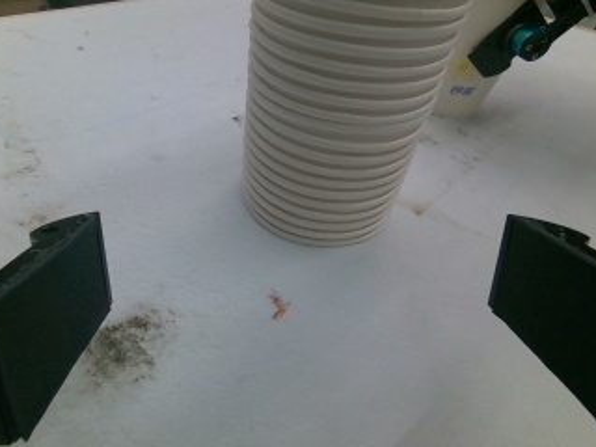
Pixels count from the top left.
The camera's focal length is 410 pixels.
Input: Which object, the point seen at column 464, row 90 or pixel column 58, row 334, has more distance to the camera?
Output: point seen at column 464, row 90
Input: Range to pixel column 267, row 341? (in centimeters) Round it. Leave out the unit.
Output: 14
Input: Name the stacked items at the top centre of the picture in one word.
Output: Cups
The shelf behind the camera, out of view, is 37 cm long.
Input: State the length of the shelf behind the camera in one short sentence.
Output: The shelf behind the camera is 37 cm long.
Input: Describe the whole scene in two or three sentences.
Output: A stack of white cups stands upside down on a white, smudged surface, with a small orange-red mark in front of it. Two black gripper fingers reach in from the left and right edges. Part of a pale object and a black item with a teal part can be seen at the top right.
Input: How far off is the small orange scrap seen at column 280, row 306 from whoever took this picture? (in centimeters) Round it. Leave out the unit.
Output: 15
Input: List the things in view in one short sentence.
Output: There is a stack of white cups, a small orange-red mark, dark smudges on a white surface, two black gripper fingers, and a pale object with a black and teal item at the top right.
